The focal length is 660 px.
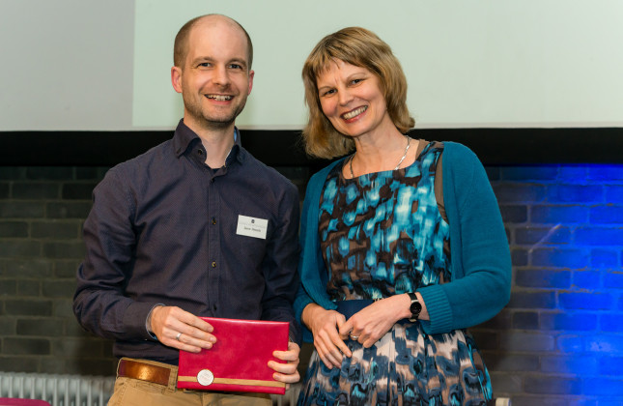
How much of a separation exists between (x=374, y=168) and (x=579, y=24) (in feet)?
5.69

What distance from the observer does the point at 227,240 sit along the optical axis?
1.86 meters

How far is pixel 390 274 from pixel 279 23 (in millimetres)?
1946

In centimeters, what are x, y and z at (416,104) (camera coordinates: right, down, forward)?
(51, -48, 322)

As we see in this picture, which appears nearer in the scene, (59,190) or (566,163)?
(566,163)

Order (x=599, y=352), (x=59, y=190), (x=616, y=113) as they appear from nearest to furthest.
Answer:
1. (x=616, y=113)
2. (x=599, y=352)
3. (x=59, y=190)

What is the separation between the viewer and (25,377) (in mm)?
4121

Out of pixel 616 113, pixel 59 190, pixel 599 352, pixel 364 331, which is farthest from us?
pixel 59 190

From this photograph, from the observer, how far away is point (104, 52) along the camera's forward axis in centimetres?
349

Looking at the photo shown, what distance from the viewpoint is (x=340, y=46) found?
1.86m

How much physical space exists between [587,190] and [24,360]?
3645mm

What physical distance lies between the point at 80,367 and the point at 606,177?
134 inches

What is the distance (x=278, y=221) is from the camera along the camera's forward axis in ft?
6.59

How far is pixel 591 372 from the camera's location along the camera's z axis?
366 centimetres

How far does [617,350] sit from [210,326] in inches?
113

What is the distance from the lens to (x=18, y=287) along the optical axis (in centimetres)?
434

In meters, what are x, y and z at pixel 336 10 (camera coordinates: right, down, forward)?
(0.12, -0.95, 3.25)

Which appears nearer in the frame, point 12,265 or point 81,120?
point 81,120

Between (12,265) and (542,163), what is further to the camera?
(12,265)

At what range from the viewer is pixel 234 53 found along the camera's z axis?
1896 mm

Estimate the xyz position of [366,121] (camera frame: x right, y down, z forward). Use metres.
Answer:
(0.16, -0.23, 1.88)

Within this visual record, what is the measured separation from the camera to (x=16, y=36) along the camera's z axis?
11.8ft

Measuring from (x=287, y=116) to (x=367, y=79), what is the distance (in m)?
1.53
